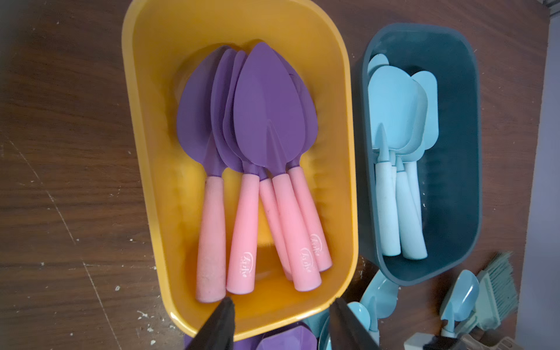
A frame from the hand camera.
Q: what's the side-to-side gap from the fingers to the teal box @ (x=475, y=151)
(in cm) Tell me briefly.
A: Probably 25.5 centimeters to the right.
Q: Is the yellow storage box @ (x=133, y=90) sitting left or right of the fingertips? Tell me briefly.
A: Left for the yellow storage box @ (x=133, y=90).
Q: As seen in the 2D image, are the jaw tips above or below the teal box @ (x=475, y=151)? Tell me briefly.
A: The jaw tips appear below the teal box @ (x=475, y=151) in the 2D image.
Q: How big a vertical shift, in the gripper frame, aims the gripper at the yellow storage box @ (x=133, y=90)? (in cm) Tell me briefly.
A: Nudge it 8.1 centimeters up.
